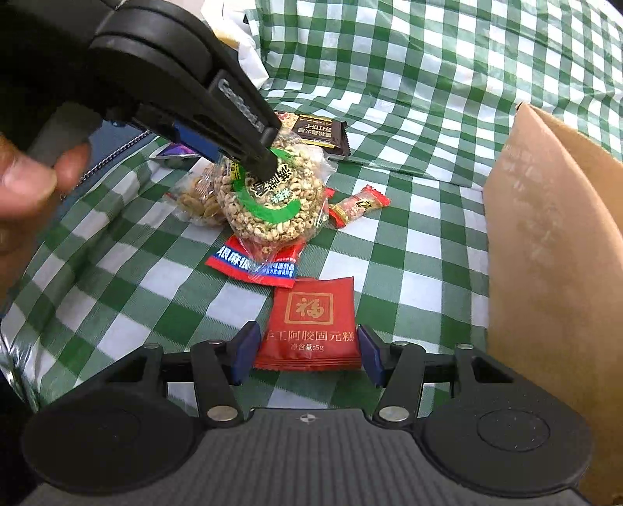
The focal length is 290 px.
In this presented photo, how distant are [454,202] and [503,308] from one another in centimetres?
15.9

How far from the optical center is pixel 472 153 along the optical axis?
0.368 metres

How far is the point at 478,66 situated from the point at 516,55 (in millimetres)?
95

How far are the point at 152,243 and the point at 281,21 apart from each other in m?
0.468

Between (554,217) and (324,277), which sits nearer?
(554,217)

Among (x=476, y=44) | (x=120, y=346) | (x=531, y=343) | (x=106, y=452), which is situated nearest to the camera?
(x=106, y=452)

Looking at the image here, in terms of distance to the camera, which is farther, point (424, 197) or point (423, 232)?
point (424, 197)

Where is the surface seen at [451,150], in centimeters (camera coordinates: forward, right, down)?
(37.2, 21.2, -16.5)

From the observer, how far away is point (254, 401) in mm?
153

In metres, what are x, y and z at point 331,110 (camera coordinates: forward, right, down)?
(0.420, 0.036, -0.240)

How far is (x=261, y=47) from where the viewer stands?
43.0cm

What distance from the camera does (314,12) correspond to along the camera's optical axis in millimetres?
381

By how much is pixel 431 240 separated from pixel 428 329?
97 millimetres

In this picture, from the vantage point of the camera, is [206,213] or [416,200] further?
[416,200]

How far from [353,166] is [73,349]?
0.333m

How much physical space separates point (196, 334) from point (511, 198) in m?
0.278

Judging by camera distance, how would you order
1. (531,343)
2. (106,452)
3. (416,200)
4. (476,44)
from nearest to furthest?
(106,452) < (531,343) < (416,200) < (476,44)

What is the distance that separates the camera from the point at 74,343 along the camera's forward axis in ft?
0.508

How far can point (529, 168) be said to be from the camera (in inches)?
7.03

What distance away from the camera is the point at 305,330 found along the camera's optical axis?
14.5cm

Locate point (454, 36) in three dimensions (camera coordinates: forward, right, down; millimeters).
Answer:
(349, 258, -397)

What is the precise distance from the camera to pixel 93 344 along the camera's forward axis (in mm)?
158

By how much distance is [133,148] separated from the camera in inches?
11.66
